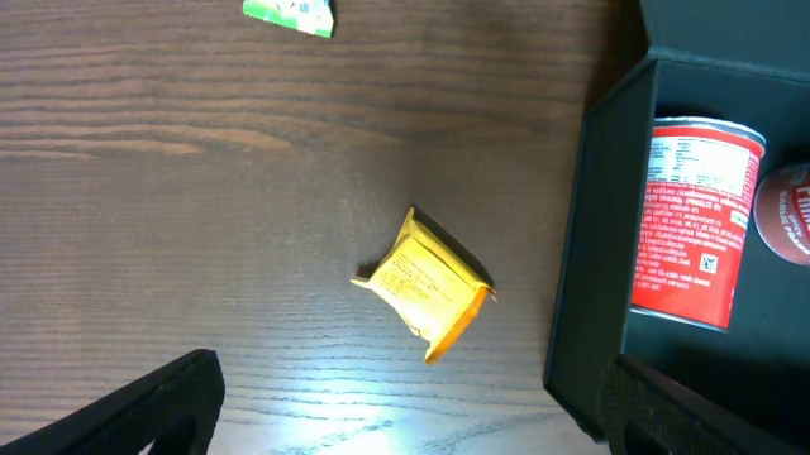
Question: Rotate this image 180 degrees: would the small yellow foil packet @ 423,279 then appear higher than the brown can @ 782,194?
Answer: yes

Question: If the red can @ 706,151 and the small yellow foil packet @ 423,279 were packed in a box in reverse order from how the photo shows them, which side would the red can @ 706,151 be on, right or left?
Answer: left

Question: Which way should the red can @ 706,151 slide to get farther from the centre of the photo, left or right?
Answer: right

Question: From the camera's view, which way, left or right, would the gripper need to slide to meet the brown can @ 782,194?
Answer: right

Question: Drawing a vertical divider line midway between the brown can @ 782,194 and the small yellow foil packet @ 423,279, which side of it is the small yellow foil packet @ 423,279 on, right or left?
Answer: left

